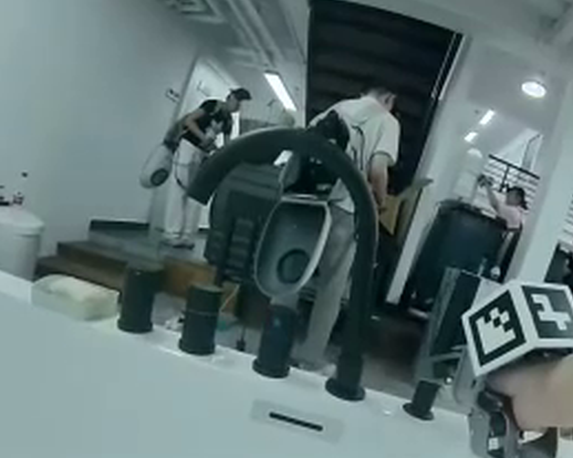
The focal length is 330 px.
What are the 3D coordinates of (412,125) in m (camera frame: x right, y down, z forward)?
(1.476, -1.350, 4.070)

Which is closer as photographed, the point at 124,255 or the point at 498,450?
the point at 498,450

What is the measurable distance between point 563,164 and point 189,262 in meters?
3.34

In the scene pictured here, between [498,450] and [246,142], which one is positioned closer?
[498,450]

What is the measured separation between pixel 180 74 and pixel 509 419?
16.529 ft

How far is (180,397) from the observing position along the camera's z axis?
13.75 inches

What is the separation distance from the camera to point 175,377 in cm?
37.4

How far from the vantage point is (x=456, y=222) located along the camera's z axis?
9.181 feet

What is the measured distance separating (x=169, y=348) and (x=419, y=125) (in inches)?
167.48

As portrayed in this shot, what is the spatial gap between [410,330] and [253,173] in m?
1.90

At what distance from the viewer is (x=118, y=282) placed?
2.74m

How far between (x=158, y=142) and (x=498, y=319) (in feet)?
15.74

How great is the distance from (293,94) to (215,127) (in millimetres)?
2403

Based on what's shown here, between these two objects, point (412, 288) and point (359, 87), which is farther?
point (359, 87)

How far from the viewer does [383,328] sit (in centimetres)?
262.9

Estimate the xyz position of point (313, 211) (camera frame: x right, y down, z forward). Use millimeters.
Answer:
(130, -90, 1733)

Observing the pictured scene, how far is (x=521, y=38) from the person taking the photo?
8.278 feet

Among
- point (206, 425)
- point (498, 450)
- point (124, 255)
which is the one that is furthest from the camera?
point (124, 255)

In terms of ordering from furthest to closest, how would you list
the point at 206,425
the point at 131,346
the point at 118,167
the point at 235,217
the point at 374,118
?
the point at 118,167 → the point at 235,217 → the point at 374,118 → the point at 131,346 → the point at 206,425

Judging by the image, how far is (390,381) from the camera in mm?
2112

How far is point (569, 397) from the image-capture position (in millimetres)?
172

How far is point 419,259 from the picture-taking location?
301.8 cm

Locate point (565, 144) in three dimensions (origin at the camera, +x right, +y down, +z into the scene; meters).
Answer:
(2.289, -0.906, 2.344)
